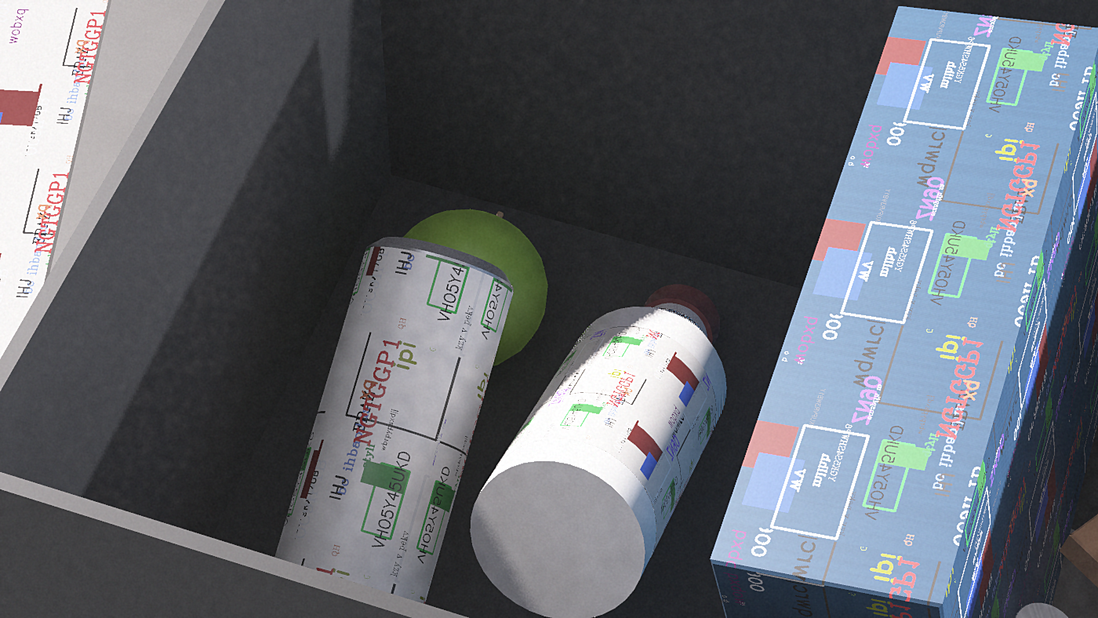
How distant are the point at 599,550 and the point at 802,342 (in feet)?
0.388

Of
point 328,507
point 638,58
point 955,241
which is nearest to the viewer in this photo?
point 955,241

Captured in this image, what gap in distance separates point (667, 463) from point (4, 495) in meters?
0.241

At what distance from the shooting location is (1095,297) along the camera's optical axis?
83.4 cm

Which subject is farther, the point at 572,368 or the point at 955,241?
the point at 572,368

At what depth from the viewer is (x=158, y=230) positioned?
2.494ft

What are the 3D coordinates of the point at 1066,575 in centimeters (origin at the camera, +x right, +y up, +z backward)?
(18.1, -9.3, -87.9)

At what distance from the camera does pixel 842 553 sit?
0.669 meters

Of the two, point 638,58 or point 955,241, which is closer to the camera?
point 955,241

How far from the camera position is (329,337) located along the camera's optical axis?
3.127 ft

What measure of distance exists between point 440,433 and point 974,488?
0.729 feet

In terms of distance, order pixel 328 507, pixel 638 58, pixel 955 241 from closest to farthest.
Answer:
pixel 955 241, pixel 328 507, pixel 638 58

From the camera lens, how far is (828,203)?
92.4 centimetres

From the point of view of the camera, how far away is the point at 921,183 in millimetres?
739

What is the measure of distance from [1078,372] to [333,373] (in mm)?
248

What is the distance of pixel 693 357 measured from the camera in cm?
86.9

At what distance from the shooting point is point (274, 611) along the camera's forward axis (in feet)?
2.164

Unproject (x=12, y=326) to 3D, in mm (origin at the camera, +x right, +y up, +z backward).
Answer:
(-393, -13, -1835)

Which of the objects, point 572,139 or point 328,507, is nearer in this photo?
point 328,507

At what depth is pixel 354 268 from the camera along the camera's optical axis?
38.29 inches

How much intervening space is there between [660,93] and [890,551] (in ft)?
0.933

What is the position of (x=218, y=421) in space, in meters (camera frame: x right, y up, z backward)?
(-0.115, -0.039, -0.870)

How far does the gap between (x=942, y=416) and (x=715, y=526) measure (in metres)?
0.227
